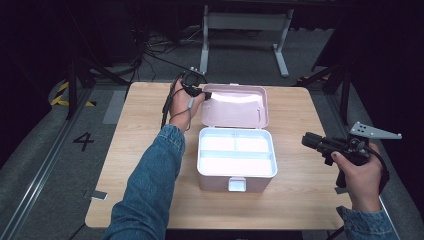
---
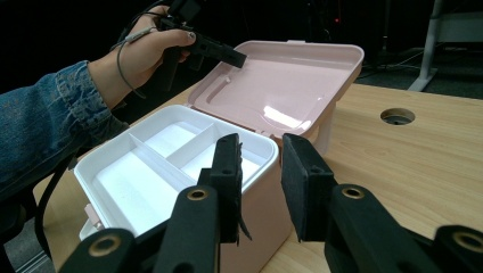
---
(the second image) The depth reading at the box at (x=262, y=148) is 253 mm.
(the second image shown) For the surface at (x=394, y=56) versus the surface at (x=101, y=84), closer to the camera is the surface at (x=101, y=84).
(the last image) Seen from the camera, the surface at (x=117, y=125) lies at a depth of 371 mm.
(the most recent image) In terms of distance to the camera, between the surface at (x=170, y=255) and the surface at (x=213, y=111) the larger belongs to the surface at (x=213, y=111).
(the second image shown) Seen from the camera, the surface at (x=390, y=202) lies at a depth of 298 mm.
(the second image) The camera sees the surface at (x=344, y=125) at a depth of 431 mm.
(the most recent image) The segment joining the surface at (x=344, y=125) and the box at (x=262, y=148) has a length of 241 mm.
